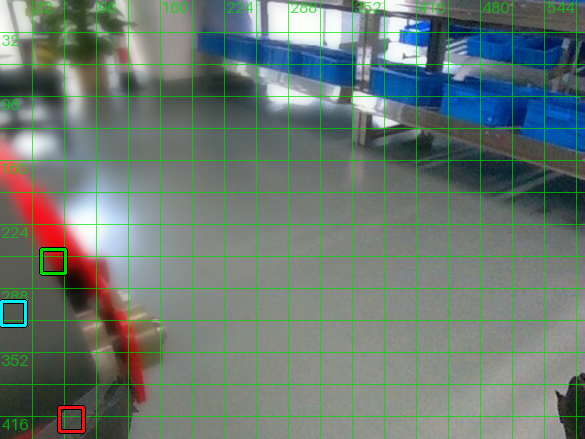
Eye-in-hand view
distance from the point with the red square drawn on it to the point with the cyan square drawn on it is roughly 46.6 cm
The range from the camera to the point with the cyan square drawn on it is 48.9 cm.
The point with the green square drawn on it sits 58.0 cm from the camera.
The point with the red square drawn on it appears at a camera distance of 8.2 cm.
